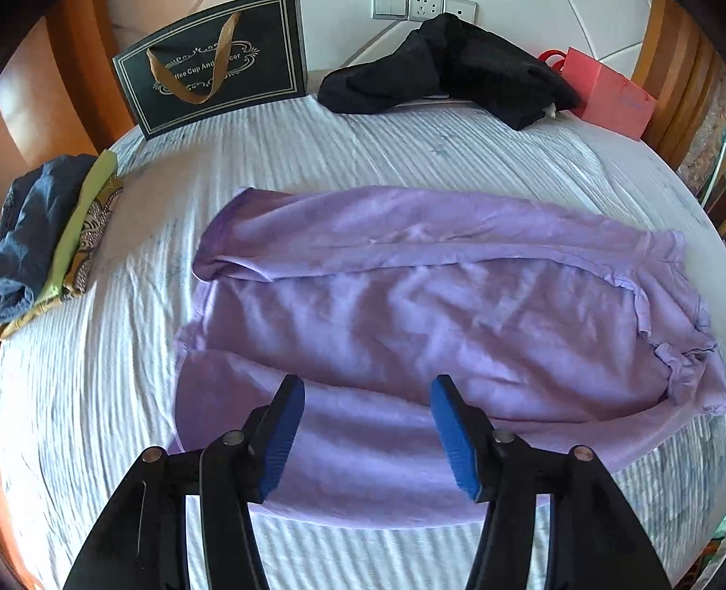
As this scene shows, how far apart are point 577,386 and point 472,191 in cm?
18.2

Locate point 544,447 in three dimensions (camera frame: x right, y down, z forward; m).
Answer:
(0.099, 0.082, 0.121)

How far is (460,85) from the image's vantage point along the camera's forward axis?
1.023 feet

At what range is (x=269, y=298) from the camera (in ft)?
0.590

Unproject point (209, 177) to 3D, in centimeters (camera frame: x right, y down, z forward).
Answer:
(-16.0, -12.4, 25.7)

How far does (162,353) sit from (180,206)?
15.2cm

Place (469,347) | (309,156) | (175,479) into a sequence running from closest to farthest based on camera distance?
1. (175,479)
2. (469,347)
3. (309,156)

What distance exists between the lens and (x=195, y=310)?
180 mm

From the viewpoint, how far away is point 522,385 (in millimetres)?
146

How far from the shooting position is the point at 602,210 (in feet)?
0.782

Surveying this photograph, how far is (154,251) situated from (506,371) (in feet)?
0.949

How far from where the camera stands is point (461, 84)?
1.015ft

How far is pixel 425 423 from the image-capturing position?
141 millimetres

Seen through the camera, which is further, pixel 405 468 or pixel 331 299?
pixel 331 299

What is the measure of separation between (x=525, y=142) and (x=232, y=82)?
406mm

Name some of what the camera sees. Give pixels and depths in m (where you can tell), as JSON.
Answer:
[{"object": "bed", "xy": [416, 142], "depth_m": 0.276}, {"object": "pale padded headboard wall", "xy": [331, 28]}]

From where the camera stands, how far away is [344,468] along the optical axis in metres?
0.132

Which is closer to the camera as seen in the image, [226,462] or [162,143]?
[226,462]
